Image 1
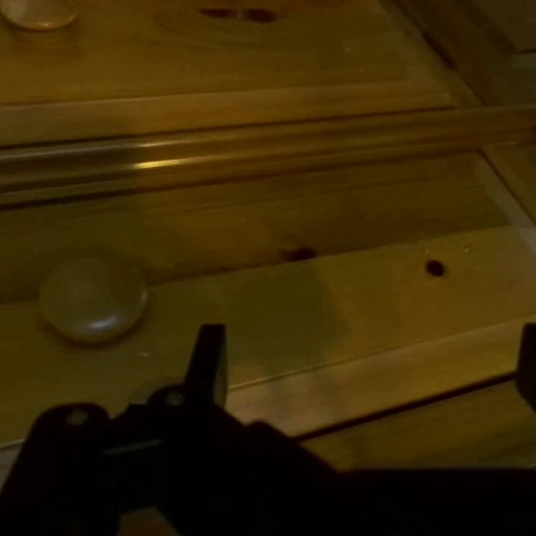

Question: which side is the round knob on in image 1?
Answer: Left.

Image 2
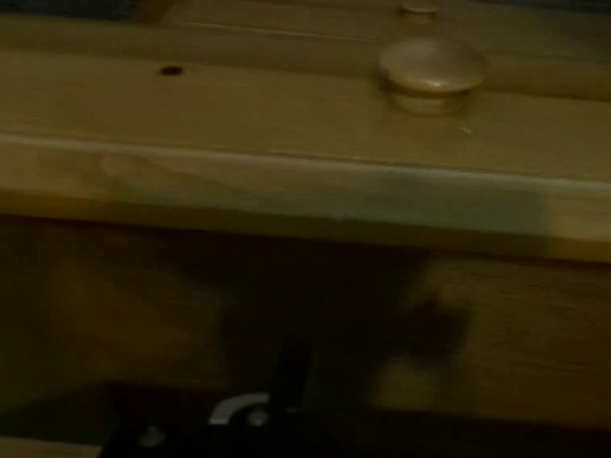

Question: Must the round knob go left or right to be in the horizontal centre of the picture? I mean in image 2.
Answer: Left.

